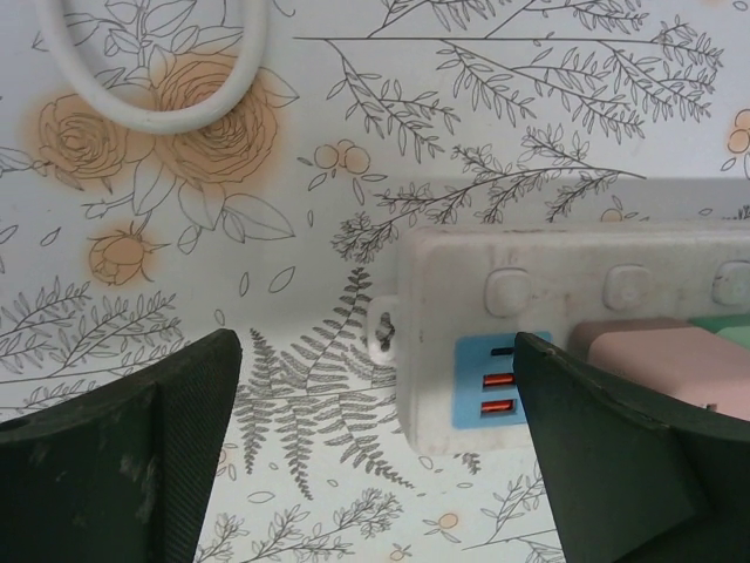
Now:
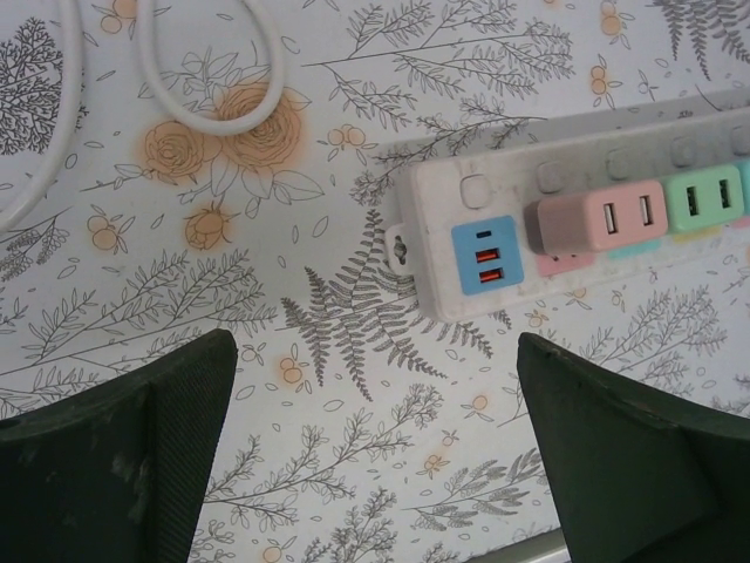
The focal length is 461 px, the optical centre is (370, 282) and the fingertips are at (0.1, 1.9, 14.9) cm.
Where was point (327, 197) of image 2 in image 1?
[298, 241]
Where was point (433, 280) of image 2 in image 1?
[413, 402]
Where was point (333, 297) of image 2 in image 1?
[283, 372]
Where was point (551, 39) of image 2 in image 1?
[691, 55]
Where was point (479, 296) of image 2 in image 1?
[474, 431]
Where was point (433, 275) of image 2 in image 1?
[415, 395]
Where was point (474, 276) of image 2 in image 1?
[473, 406]
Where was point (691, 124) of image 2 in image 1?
out of view
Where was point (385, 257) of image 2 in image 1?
[364, 334]
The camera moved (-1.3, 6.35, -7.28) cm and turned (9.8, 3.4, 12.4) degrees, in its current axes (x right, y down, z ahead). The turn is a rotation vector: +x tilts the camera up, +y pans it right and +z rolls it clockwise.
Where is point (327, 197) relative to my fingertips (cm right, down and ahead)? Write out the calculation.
Same point in image 1: (298, 241)
Lens distortion: small
Corrected for the turn = (298, 241) rotated by (-9.8, -3.4, -12.4) degrees = (271, 339)
Disparity in y = 339 - 197 = 142 px
Pixels from centre = 339 - 282 = 57 px
Depth = (focal length × move down - pixels from centre × move ahead) / disparity = (461 × 6.35 - 57 × (-7.28)) / 142 = (2927.35 - (-414.96)) / 142 = 3342.31 / 142 = 23.5 cm
Right of the camera = (x - centre x) × depth / focal length = (327 - 370) × 23.5 / 461 = -2.2 cm
Down from the camera = (y - centre y) × depth / focal length = (197 - 282) × 23.5 / 461 = -4.3 cm
Offset = (right, down, depth) - fingertips = (-2.2, -4.3, 23.5) - (0.1, 1.9, 14.9) = (-2.3, -6.2, 8.6) cm
Between the fingers? no
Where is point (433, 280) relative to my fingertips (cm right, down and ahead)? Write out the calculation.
Same point in image 1: (413, 402)
Lens distortion: small
Corrected for the turn = (413, 402) rotated by (-9.8, -3.4, -12.4) degrees = (422, 479)
Disparity in y = 479 - 280 = 199 px
Pixels from centre = 479 - 282 = 197 px
Depth = (focal length × move down - pixels from centre × move ahead) / disparity = (461 × 6.35 - 197 × (-7.28)) / 199 = (2927.35 - (-1434.16)) / 199 = 4361.51 / 199 = 21.9 cm
Right of the camera = (x - centre x) × depth / focal length = (433 - 370) × 21.9 / 461 = 3.0 cm
Down from the camera = (y - centre y) × depth / focal length = (280 - 282) × 21.9 / 461 = -0.1 cm
Offset = (right, down, depth) - fingertips = (3.0, -0.1, 21.9) - (0.1, 1.9, 14.9) = (2.9, -2.0, 7.0) cm
Between the fingers? no
